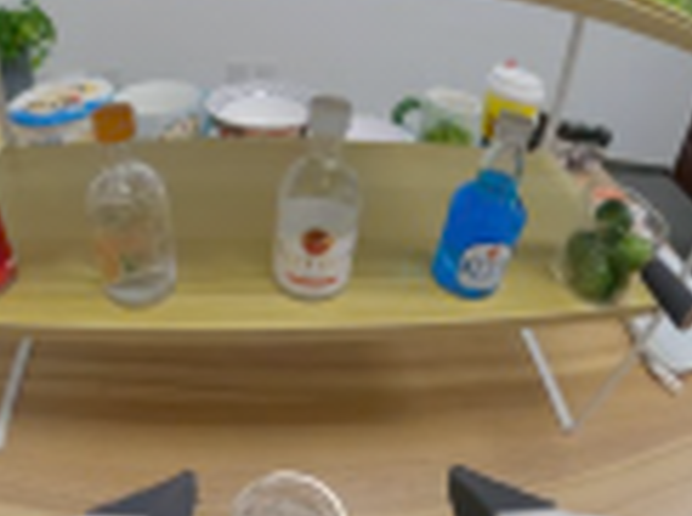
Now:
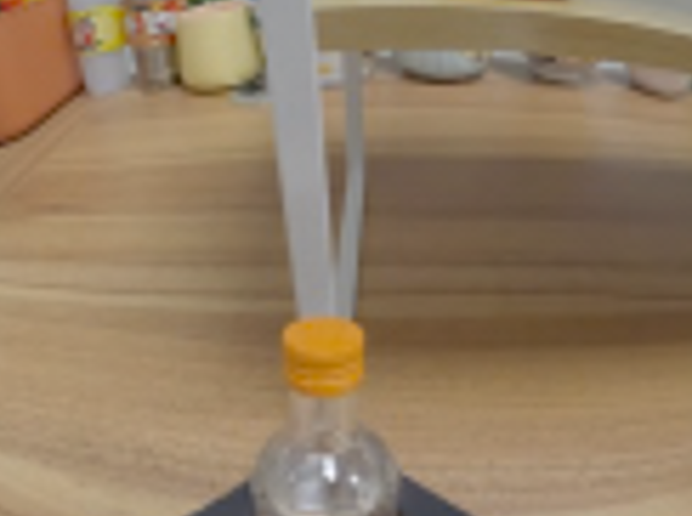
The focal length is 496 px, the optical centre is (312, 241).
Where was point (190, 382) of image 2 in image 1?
out of view
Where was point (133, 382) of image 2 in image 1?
out of view
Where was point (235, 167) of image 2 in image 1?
out of view
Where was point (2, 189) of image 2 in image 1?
out of view
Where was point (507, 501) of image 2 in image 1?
[70, 504]
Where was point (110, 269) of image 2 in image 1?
out of view
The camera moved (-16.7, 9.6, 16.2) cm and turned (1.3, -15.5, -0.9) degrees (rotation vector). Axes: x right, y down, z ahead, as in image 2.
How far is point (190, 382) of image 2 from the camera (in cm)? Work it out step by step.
Same point in image 1: out of view, so can't triangulate
Depth by eye ≈ 21.8 cm
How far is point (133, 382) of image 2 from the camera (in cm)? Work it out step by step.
Same point in image 1: out of view, so can't triangulate
Depth by eye ≈ 21.9 cm
